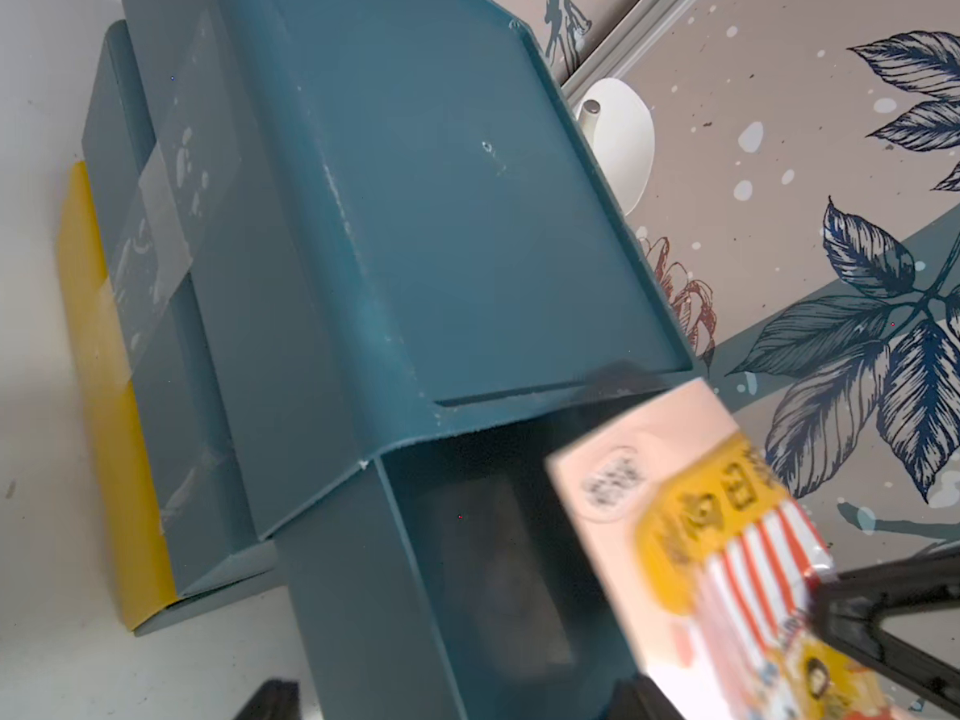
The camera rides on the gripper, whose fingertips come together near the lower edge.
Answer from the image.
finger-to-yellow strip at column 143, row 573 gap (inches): 7
